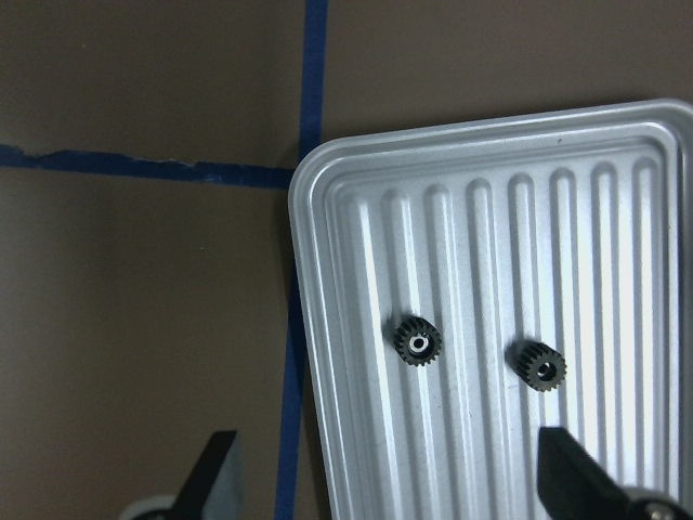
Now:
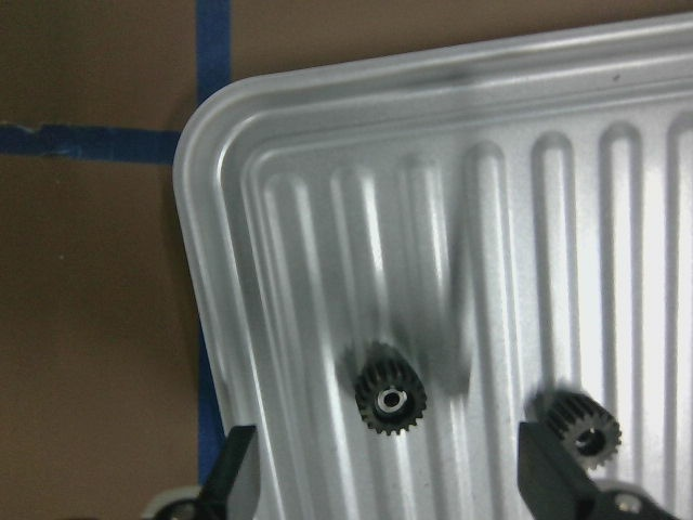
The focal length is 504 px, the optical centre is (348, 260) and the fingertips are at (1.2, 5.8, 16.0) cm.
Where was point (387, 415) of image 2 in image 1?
[415, 353]
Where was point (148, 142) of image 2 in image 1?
[266, 174]
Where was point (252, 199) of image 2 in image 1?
[331, 212]
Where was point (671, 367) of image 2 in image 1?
[599, 325]
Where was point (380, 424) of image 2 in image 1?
[412, 358]
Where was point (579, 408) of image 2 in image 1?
[539, 350]
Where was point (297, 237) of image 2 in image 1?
[359, 237]
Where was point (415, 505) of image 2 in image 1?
[431, 421]
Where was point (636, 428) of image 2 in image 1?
[578, 365]
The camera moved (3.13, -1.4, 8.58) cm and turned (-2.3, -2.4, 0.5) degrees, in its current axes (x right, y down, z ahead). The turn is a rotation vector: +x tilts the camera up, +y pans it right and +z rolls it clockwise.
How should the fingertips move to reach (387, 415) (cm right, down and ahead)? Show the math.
Same point in image 1: (415, 353)
Lens distortion: small
Corrected for the turn = (415, 353) rotated by (2.3, 2.4, -0.5) degrees = (437, 332)
Parallax in y = 332 - 415 = -83 px
Pixels from centre = 332 - 260 = 72 px
Depth = (focal length × move down - pixels from centre × move ahead) / parallax = (504 × (-1.4) - 72 × 8.58) / (-83) = (-705.6 - 617.76) / (-83) = -1323.36 / (-83) = 15.9 cm
Right of the camera = (x - centre x) × depth / focal length = (387 - 348) × 15.9 / 504 = 1.2 cm
Down from the camera = (y - centre y) × depth / focal length = (415 - 260) × 15.9 / 504 = 4.9 cm
Offset = (right, down, depth) - fingertips = (1.2, 4.9, 15.9) - (1.2, 5.8, 16.0) = (0.0, -0.9, -0.1) cm
Would the fingertips close on that exact spot? yes
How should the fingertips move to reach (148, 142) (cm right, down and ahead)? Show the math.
Same point in image 1: (266, 174)
Lens distortion: small
Corrected for the turn = (266, 174) rotated by (2.3, 2.4, -0.5) degrees = (286, 154)
Parallax in x = 286 - 148 = 138 px
Pixels from centre = 286 - 348 = -62 px
Depth = (focal length × move right - pixels from centre × move ahead) / parallax = (504 × 3.13 - (-62) × 8.58) / 138 = (1577.52 - (-531.96)) / 138 = 2109.48 / 138 = 15.3 cm
Right of the camera = (x - centre x) × depth / focal length = (148 - 348) × 15.3 / 504 = -6.1 cm
Down from the camera = (y - centre y) × depth / focal length = (142 - 260) × 15.3 / 504 = -3.6 cm
Offset = (right, down, depth) - fingertips = (-6.1, -3.6, 15.3) - (1.2, 5.8, 16.0) = (-7.3, -9.4, -0.7) cm
Would the fingertips close on that exact spot? no
